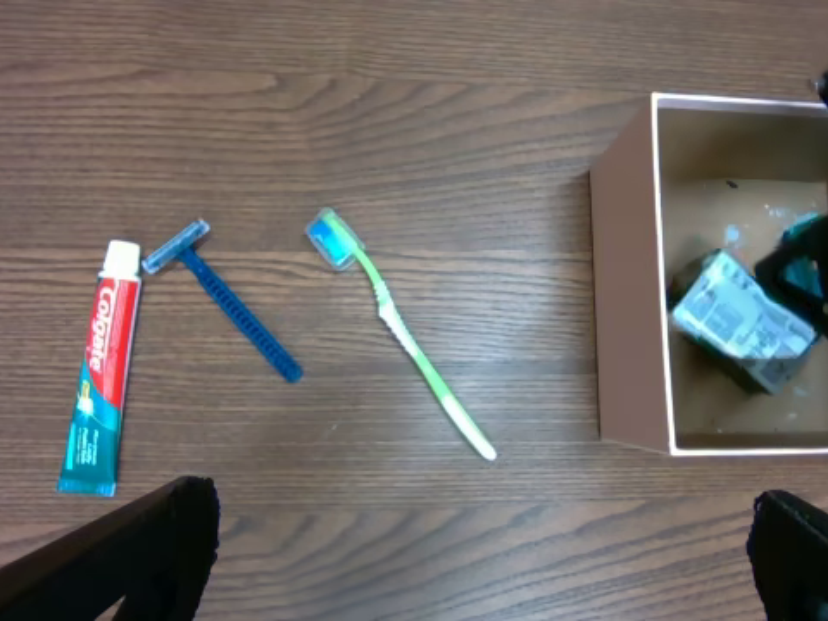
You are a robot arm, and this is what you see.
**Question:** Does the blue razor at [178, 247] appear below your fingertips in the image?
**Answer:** No.

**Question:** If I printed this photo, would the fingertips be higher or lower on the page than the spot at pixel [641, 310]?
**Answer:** Lower.

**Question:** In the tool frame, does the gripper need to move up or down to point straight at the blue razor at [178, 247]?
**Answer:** down

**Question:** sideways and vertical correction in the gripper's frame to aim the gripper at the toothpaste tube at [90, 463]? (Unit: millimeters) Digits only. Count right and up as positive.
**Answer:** -220, -142

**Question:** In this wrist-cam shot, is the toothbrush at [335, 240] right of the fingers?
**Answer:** No.

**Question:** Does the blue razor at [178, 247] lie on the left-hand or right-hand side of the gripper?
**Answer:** left

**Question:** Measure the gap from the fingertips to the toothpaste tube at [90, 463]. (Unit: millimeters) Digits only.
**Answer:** 313

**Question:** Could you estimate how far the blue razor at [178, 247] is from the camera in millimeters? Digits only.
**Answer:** 333

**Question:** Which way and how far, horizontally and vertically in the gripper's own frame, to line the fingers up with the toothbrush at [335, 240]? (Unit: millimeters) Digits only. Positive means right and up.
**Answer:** -91, -42

